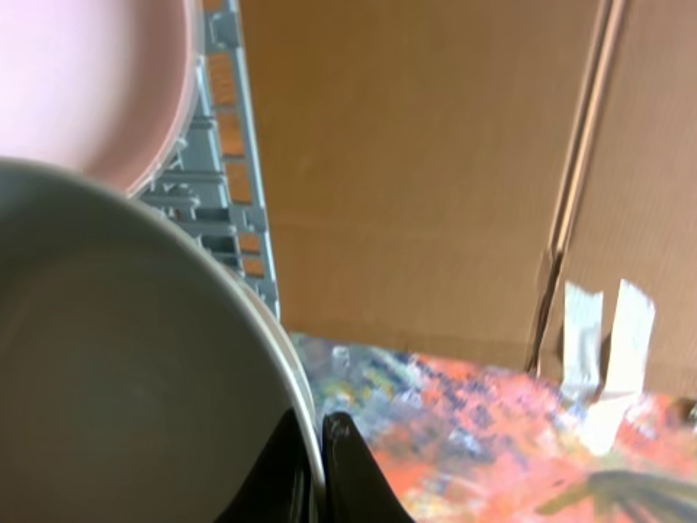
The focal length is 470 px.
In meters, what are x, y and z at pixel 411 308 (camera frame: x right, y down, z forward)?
(0.101, 0.078, 0.787)

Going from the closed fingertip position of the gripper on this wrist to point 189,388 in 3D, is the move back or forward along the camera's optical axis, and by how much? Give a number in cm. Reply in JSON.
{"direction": "forward", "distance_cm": 3.2}

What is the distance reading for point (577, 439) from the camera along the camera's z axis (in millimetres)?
842

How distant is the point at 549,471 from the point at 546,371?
9.57 inches

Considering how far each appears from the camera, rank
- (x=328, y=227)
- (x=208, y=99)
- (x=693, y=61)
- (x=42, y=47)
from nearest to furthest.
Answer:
(x=42, y=47) → (x=208, y=99) → (x=693, y=61) → (x=328, y=227)

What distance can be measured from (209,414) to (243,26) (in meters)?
0.65

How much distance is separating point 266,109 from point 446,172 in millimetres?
277

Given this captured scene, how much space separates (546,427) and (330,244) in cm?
49.8

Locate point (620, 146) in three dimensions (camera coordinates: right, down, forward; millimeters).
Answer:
(337, -144, 609)

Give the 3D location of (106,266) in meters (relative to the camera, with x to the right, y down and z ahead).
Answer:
(-0.065, 0.001, 0.122)

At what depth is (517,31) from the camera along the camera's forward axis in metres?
0.57

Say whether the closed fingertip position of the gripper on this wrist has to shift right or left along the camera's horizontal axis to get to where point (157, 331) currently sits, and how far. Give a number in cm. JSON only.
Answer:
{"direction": "left", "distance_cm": 4.5}

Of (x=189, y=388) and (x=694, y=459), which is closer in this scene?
(x=189, y=388)

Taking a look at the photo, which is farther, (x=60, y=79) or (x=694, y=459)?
(x=694, y=459)

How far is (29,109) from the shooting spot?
0.20 m

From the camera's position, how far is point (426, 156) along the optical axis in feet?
2.19

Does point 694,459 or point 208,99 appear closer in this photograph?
point 208,99

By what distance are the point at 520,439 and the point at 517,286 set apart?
12.79 inches

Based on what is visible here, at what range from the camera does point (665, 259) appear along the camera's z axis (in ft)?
2.16

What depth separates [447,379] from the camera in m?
0.85

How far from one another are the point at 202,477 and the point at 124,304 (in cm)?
5.2

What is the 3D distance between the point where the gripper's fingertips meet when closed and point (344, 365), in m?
0.81

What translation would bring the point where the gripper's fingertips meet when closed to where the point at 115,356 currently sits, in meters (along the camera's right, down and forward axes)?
(-0.058, -0.007, 0.032)

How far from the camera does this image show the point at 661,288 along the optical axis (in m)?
0.68

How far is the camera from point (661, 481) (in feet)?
2.77

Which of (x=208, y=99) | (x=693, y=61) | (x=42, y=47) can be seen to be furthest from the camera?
(x=693, y=61)

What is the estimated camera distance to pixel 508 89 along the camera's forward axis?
606 millimetres
